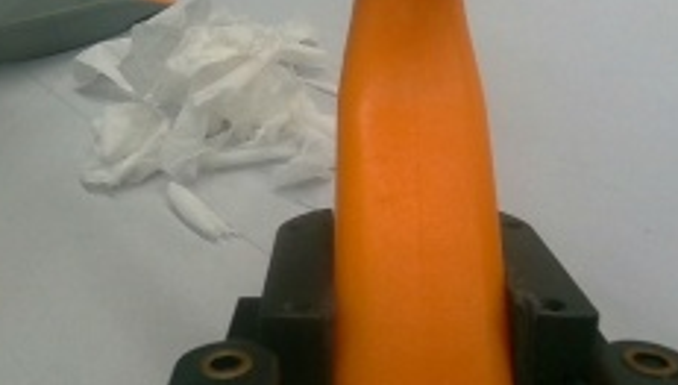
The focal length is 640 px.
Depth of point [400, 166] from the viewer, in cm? ~8.8 cm
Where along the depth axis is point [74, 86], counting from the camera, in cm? ~36.0 cm
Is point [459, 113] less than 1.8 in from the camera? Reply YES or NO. NO
